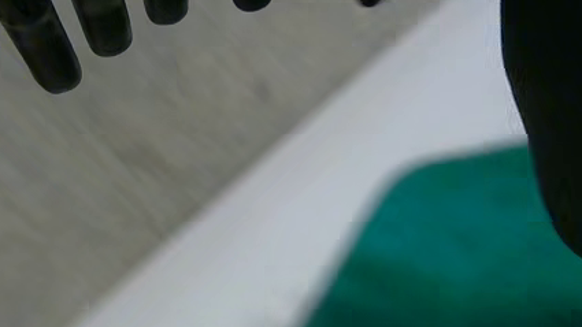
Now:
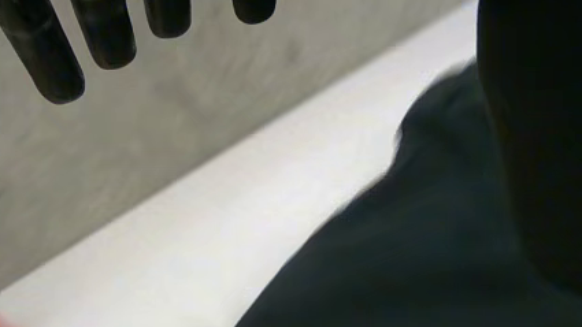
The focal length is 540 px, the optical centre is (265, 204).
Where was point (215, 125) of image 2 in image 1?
[190, 182]
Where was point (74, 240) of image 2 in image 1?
out of view
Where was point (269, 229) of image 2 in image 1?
[245, 300]
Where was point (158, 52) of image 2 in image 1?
[114, 117]
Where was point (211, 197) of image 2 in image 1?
[189, 266]
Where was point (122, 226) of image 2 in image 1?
[103, 311]
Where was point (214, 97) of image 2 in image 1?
[184, 153]
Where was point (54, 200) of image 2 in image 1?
[26, 294]
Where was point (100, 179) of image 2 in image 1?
[74, 263]
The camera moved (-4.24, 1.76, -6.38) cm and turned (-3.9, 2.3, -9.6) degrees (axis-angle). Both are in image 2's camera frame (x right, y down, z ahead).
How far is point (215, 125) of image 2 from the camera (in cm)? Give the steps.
In image 1: (190, 182)
Lens distortion: small
Corrected for the turn = (190, 182) rotated by (3.9, -2.3, 9.6) degrees = (175, 131)
Shift in x = 175 − 215 = -40 px
Pixels from centre = 175 − 265 = -90 px
Depth = (focal length × move right − pixels from centre × move ahead) / shift = (540 × (-4.24) − (-90) × (-6.38)) / (-40) = (-2289.6 − 574.2) / (-40) = -2863.8 / (-40) = 71.6 cm
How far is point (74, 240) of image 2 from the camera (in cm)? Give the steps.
In image 1: out of view, so can't triangulate
Estimated depth ≈ 66.9 cm
